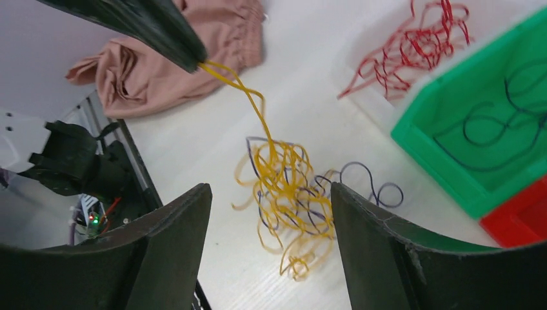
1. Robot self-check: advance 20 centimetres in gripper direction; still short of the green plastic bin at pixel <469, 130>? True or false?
False.
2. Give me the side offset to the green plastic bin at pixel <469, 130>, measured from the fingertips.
Best guess: 0.22 metres right.
